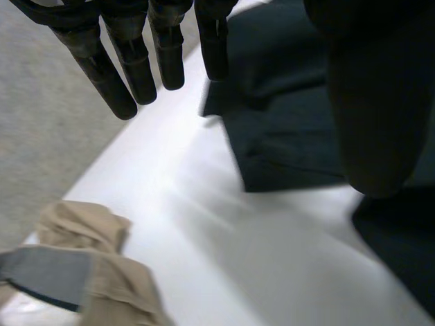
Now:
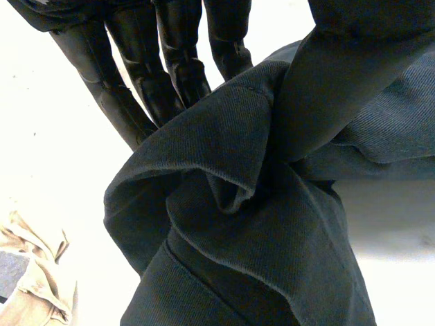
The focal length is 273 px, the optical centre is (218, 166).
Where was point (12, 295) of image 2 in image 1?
[88, 304]
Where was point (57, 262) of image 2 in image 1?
[119, 253]
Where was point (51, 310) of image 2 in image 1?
[136, 315]
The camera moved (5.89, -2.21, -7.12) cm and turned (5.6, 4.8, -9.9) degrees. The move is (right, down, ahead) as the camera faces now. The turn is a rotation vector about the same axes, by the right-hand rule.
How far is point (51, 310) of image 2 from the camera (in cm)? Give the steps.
In image 1: (136, 315)
Lens distortion: small
Corrected for the turn = (136, 315) rotated by (-5.6, -4.8, 9.9) degrees = (75, 337)
Shift in y = 337 - 310 = 27 px
Pixels from centre = 337 - 166 = 171 px
Depth = (focal length * move down - pixels from centre * move ahead) / shift = (273 * (-2.21) - 171 * (-7.12)) / 27 = (-603.33 - (-1217.52)) / 27 = 614.19 / 27 = 22.7 cm
